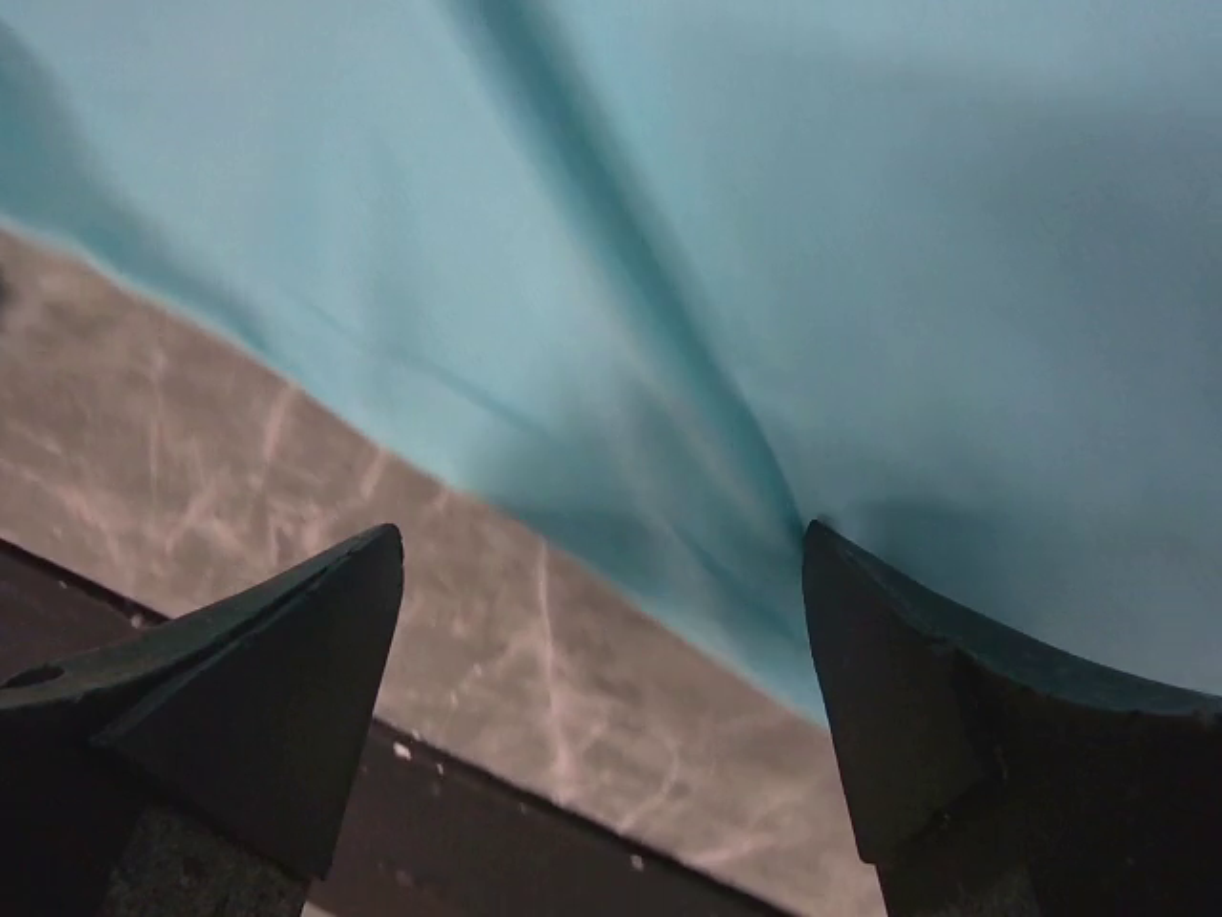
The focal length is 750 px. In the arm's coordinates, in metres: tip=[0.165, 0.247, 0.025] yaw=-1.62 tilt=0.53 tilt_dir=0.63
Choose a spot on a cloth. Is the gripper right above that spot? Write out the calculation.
Cloth: at (690, 277)
Going straight down, the gripper lands at: (629, 508)
Gap right in the picture ≈ 0.012 m
Gap up in the picture ≈ 0.051 m
Picture right, in the arm's axes = (cos(yaw), sin(yaw)) = (cos(-1.62), sin(-1.62)) = (-0.049, -0.999)
Picture up, in the arm's axes = (-sin(yaw), cos(yaw)) = (0.999, -0.049)
Move = gap right × picture right + gap up × picture up = 0.012 × (-0.049, -0.999) + 0.051 × (0.999, -0.049) = (0.050, -0.014) m
New position = tip + move = (0.165, 0.247) + (0.050, -0.014) = (0.215, 0.233) m
Distance to move = √(0.050² + (-0.014)²) = 0.052 m
Lined up (within 0.02 m)? 0.052 ≥ 0.02, so no
